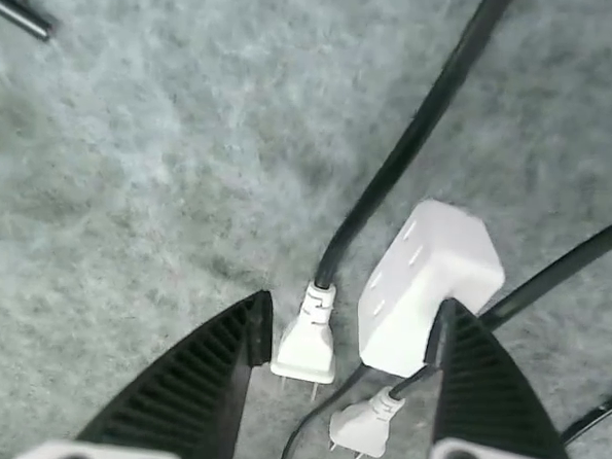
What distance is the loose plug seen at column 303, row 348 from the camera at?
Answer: 16.1 cm
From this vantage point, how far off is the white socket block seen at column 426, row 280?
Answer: 12.0 cm
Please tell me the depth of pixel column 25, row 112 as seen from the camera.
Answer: 13.2 cm
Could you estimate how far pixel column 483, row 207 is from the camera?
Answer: 13.5 cm
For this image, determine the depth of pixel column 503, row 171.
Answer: 12.8 cm
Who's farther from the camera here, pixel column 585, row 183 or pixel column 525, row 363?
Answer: pixel column 525, row 363
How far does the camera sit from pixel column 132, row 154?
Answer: 13.6 cm
